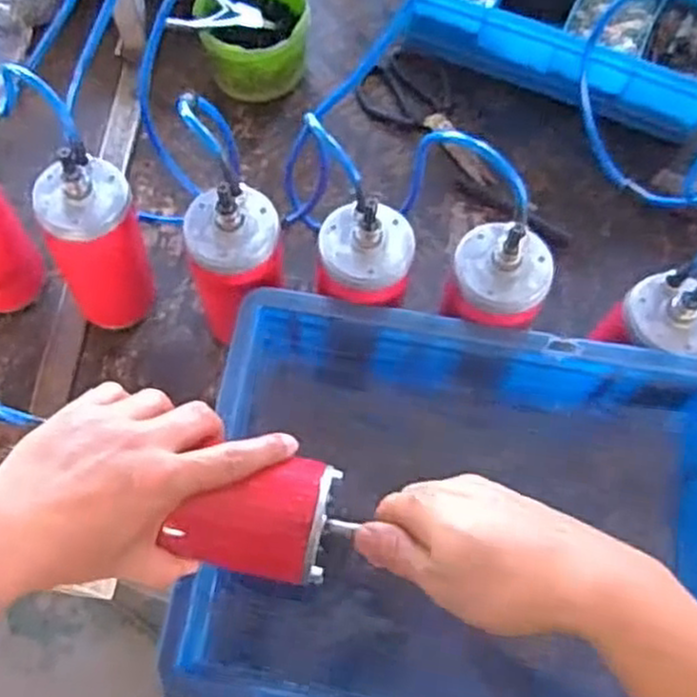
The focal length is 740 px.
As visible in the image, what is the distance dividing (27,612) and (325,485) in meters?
1.087

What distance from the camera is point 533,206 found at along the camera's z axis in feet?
2.550

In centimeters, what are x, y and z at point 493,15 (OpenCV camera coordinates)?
(14.9, -34.7, 79.0)

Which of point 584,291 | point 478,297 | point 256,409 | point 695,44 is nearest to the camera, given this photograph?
point 478,297

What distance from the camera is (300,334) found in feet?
2.015

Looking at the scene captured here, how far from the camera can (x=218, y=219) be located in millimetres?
560

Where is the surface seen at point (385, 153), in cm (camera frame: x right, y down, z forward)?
(3.6, -20.6, 79.2)

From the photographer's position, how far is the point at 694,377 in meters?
0.572

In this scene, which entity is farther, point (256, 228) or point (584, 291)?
point (584, 291)

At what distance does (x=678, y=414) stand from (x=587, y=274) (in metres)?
0.190

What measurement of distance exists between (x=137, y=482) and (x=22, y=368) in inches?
14.31

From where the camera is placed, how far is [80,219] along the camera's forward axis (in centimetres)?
56.2

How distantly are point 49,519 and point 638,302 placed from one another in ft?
1.493

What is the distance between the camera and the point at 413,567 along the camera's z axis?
0.398 m

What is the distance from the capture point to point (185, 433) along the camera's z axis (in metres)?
0.445

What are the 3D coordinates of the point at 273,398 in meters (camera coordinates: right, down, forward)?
(-0.065, 0.042, 0.622)

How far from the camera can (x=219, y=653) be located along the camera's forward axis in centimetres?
57.3

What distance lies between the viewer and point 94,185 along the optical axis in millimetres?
573

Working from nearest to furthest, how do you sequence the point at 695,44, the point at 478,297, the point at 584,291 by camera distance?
the point at 478,297, the point at 584,291, the point at 695,44

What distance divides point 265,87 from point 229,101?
4.2 cm

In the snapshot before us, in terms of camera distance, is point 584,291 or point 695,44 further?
point 695,44

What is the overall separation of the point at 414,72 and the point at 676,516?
0.524 metres
